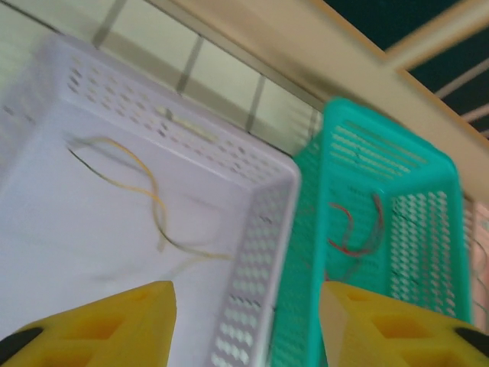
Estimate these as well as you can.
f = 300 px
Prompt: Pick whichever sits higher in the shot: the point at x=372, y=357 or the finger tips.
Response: the finger tips

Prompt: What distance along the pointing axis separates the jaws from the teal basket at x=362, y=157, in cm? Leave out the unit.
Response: 33.5

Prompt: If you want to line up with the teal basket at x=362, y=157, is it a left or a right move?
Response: right

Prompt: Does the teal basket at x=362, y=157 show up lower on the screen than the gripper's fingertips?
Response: no

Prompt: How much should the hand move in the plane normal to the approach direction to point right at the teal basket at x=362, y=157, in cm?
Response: right by 16.7 / down by 8.3

